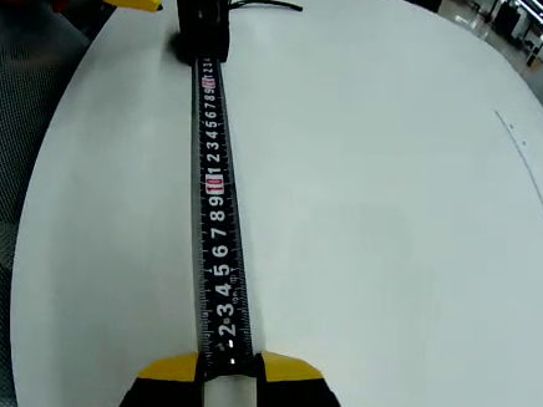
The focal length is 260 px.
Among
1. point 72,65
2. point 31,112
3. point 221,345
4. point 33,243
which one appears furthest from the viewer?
point 72,65

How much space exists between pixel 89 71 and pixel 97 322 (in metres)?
0.26

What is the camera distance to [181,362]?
85mm

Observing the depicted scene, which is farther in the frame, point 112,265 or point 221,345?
point 112,265

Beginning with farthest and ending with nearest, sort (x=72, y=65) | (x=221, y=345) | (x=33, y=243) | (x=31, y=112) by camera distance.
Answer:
(x=72, y=65)
(x=31, y=112)
(x=33, y=243)
(x=221, y=345)

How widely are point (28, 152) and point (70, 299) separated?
0.16 metres

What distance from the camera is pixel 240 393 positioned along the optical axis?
11.0 centimetres

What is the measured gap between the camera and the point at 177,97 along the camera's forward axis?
0.20m

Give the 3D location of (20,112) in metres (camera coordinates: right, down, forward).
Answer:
(-0.237, -0.100, 0.157)

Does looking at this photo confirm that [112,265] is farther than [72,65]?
No

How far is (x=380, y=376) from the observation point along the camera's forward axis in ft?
0.40

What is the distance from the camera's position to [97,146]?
0.17 meters

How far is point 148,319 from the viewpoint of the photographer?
0.401 feet

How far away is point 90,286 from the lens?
124 millimetres

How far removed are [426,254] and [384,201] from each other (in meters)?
0.05

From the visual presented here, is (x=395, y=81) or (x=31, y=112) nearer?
(x=31, y=112)

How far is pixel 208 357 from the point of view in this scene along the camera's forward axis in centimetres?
10.0

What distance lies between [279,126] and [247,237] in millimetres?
90

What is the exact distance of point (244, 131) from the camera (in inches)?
7.31

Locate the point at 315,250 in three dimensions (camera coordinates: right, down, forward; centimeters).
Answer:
(2.6, 2.7, 15.2)

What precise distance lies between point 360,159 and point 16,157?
29.5cm

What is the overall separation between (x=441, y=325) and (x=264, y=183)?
0.16 metres

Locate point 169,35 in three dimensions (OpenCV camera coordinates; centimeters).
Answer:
(-11.0, -20.4, 25.0)
